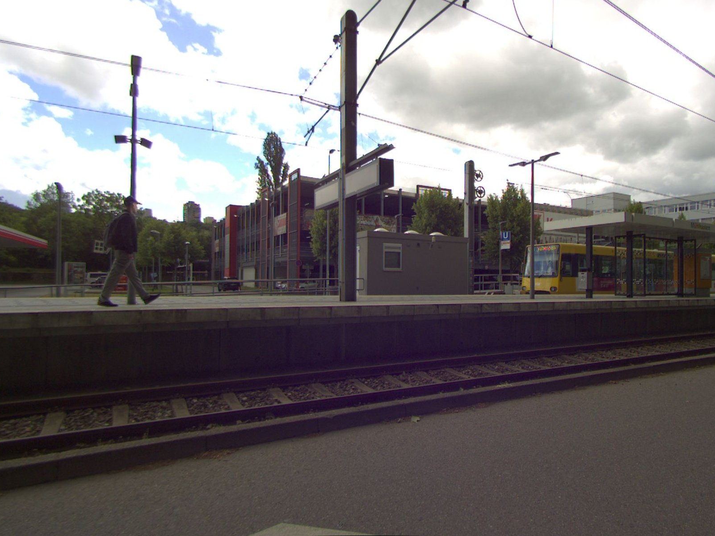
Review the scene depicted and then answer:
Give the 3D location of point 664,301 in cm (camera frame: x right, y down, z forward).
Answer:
(945, 99, 1323)

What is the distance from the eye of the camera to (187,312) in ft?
21.9

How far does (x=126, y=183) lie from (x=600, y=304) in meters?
11.6

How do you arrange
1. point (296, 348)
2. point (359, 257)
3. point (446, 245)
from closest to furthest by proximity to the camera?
point (296, 348) → point (359, 257) → point (446, 245)

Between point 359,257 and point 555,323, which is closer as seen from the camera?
point 555,323

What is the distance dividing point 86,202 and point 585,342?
3560 inches

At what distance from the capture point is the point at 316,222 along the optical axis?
34687 millimetres

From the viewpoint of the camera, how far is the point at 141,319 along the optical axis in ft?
21.0

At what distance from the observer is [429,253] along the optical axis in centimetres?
1913

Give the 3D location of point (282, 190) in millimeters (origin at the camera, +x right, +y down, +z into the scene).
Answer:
(-8418, -8412, 50080)

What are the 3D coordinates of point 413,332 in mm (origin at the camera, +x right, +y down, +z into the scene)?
(1215, 1350, 9447)

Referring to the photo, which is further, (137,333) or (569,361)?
(569,361)

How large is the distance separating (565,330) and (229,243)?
5845 cm

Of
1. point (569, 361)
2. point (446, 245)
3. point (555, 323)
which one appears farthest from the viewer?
point (446, 245)

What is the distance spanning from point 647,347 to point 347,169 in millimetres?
8396

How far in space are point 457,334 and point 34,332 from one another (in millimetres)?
7801

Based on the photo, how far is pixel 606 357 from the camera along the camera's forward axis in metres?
8.10

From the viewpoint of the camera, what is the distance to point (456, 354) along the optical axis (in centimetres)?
827

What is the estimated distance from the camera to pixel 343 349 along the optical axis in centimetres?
864

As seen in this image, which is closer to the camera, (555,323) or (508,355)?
(508,355)

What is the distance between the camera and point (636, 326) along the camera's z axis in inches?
539

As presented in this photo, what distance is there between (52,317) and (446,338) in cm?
727

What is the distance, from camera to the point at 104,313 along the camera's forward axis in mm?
6155
